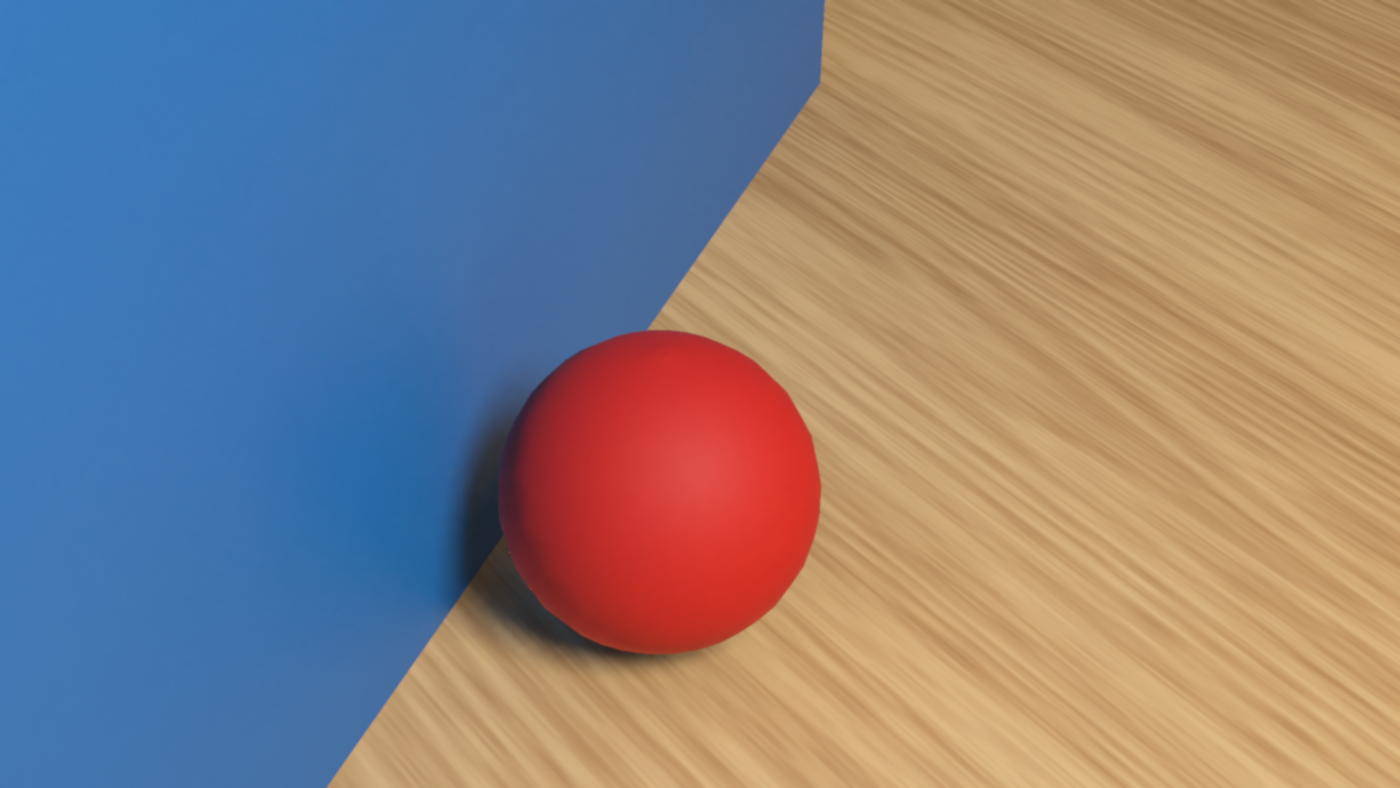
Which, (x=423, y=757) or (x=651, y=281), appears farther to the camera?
(x=651, y=281)

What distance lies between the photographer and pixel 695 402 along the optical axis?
0.345 metres

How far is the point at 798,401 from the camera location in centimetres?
43.5

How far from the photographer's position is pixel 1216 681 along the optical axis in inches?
14.50

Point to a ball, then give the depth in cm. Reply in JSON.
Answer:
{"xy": [659, 492], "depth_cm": 34.0}

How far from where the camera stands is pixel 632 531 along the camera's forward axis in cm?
34.1

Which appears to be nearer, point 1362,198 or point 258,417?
point 258,417

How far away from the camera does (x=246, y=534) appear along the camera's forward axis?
30.1 cm

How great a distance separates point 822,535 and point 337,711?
9.5 cm

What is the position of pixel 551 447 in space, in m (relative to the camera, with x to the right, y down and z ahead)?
(-0.021, 0.008, 0.347)

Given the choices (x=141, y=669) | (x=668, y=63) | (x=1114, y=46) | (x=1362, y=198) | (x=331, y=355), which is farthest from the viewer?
(x=1114, y=46)

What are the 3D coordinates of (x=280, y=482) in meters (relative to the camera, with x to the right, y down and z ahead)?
(-0.054, 0.011, 0.308)

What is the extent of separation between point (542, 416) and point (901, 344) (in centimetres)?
12.0

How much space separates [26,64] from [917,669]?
18.4cm

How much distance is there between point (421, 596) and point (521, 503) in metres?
0.026

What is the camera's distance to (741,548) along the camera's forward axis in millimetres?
345

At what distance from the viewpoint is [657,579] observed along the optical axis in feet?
1.126

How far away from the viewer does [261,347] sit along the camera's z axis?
0.967ft
